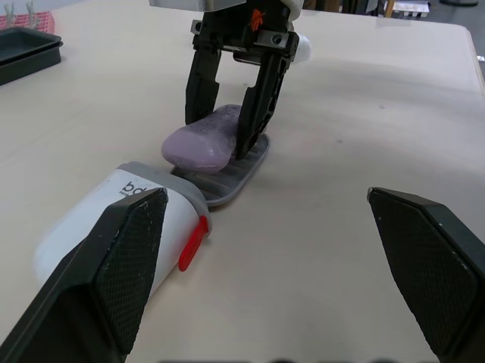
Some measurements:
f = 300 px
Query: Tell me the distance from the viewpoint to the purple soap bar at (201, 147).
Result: 19.0 cm
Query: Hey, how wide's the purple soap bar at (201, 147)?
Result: 5.1 cm
